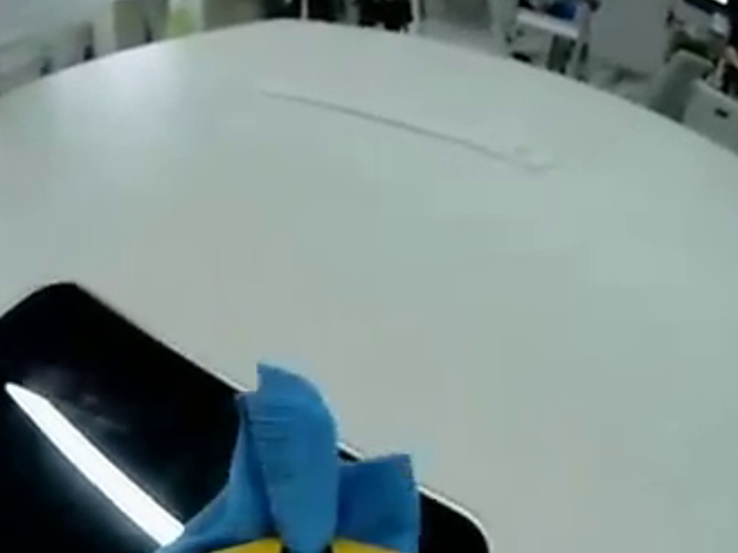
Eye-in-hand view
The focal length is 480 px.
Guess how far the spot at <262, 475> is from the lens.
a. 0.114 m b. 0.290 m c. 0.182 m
a
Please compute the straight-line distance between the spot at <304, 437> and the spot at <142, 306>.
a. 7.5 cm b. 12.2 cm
b
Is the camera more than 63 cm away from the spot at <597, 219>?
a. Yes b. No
b
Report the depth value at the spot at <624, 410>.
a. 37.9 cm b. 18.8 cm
b
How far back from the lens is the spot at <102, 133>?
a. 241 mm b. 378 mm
b
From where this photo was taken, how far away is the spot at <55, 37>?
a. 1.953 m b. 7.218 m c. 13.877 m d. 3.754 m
d
